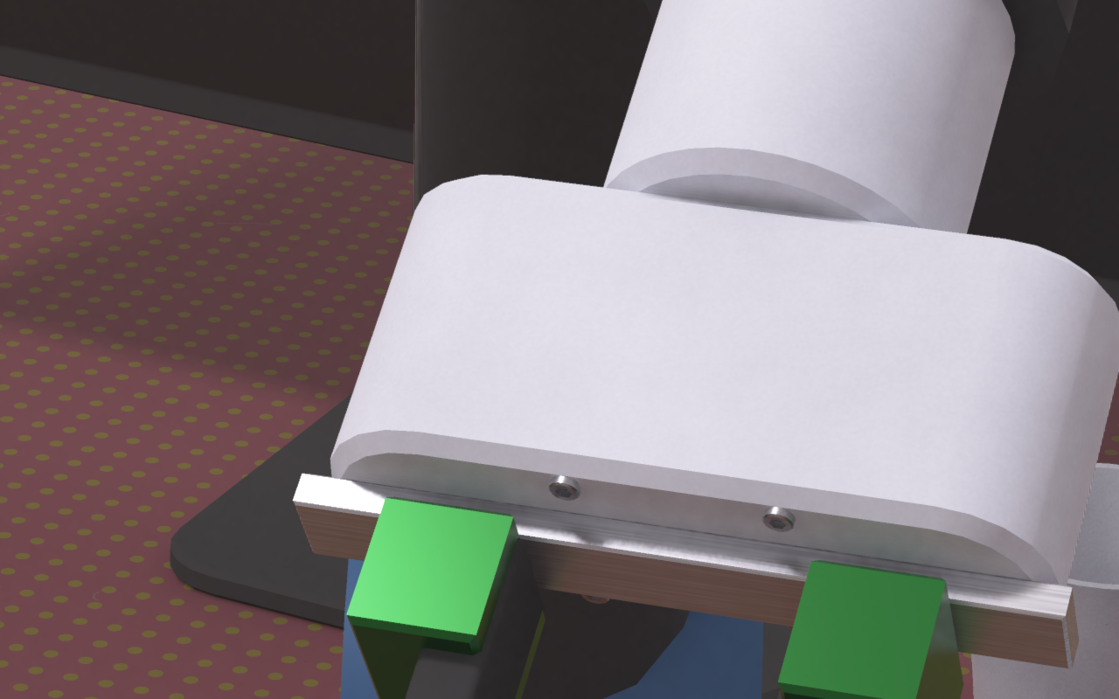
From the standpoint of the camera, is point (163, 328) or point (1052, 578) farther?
point (163, 328)

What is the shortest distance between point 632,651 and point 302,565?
13.60 inches

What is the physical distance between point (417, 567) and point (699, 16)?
105mm

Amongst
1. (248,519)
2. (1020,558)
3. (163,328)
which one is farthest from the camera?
(163,328)

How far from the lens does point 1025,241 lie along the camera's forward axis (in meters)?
1.42

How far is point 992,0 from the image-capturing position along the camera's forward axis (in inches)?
30.20

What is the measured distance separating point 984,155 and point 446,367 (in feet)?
0.33

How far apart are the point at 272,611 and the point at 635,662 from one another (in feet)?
1.11

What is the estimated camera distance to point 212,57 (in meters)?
1.53

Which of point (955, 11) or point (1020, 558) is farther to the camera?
point (955, 11)

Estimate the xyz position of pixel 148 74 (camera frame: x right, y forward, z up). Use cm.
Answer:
(-13.5, 154.1, 9.0)

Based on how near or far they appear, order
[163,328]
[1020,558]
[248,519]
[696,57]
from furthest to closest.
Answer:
[163,328], [248,519], [696,57], [1020,558]

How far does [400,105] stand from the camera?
4.929ft

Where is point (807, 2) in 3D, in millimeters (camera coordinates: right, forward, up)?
(40, 750, 55)

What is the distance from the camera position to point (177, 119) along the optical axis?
188.3 centimetres

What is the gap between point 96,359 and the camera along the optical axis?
5.478 feet

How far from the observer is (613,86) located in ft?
3.47

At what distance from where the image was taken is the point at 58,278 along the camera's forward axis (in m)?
1.73

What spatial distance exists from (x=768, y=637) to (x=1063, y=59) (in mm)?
210

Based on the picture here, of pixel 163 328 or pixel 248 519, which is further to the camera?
pixel 163 328

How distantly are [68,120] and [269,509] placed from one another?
0.38 metres

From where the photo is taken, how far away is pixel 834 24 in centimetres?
74.8

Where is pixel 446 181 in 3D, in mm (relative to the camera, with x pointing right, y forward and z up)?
(-26, 1092, 39)
